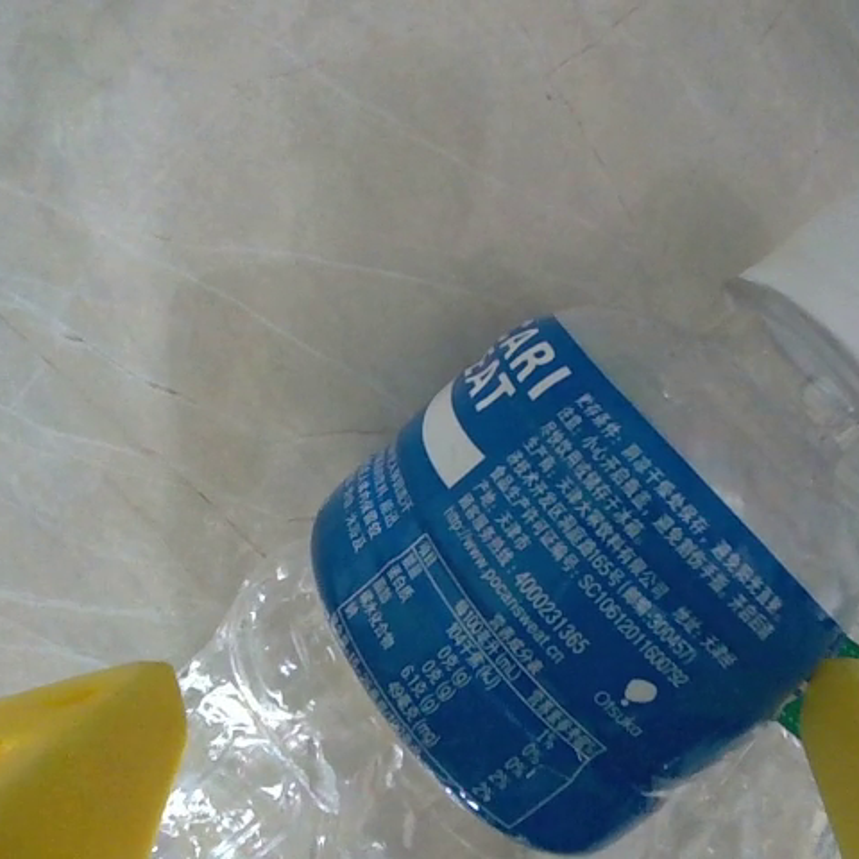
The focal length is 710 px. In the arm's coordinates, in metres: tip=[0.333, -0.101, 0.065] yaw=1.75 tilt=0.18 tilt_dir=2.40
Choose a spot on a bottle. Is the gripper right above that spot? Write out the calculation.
Bottle: pixel (589, 568)
Where the gripper would land: (491, 697)
Error right in the image ≈ 0.009 m
Error up in the image ≈ 0.025 m
Image right, in the arm's axes = (cos(yaw), sin(yaw)) = (cos(1.75), sin(1.75)) = (-0.178, 0.984)
Image up, in the arm's axes = (-sin(yaw), cos(yaw)) = (-0.984, -0.178)
Move = error right × image right + error up × image up = 0.009 × (-0.178, 0.984) + 0.025 × (-0.984, -0.178) = (-0.026, 0.004) m
New position = tip + move = (0.333, -0.101) + (-0.026, 0.004) = (0.307, -0.097) m
Distance to move = √((-0.026)² + 0.004²) = 0.026 m
Lined up (within 0.02 m)? 0.026 ≥ 0.02, so no
